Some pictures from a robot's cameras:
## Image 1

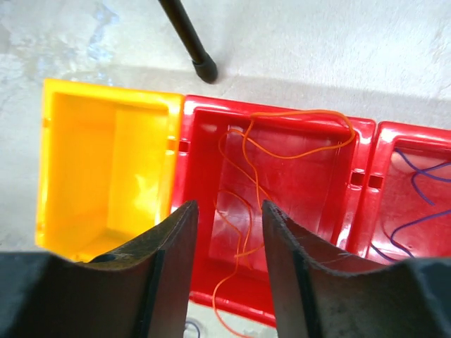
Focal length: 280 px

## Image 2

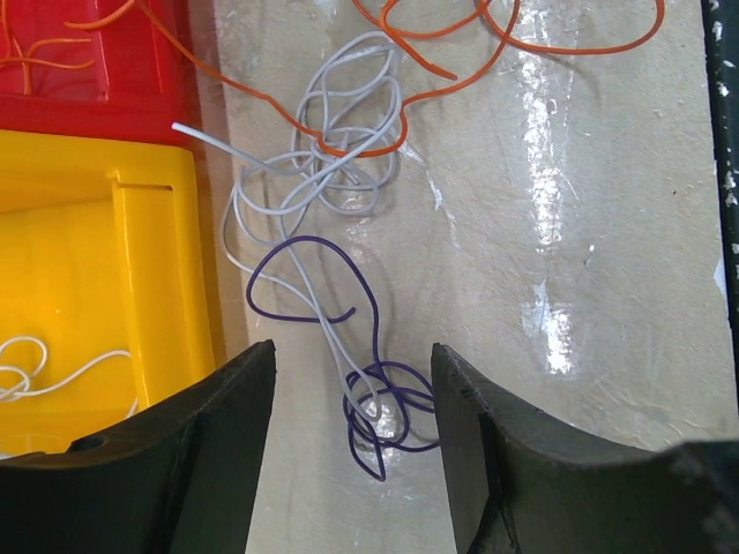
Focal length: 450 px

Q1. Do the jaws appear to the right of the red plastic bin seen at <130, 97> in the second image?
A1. yes

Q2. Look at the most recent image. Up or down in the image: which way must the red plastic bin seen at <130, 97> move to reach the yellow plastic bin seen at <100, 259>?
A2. down

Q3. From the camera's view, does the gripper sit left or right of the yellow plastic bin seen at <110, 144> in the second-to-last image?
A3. right

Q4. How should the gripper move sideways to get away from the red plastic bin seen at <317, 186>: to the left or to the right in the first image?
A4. left

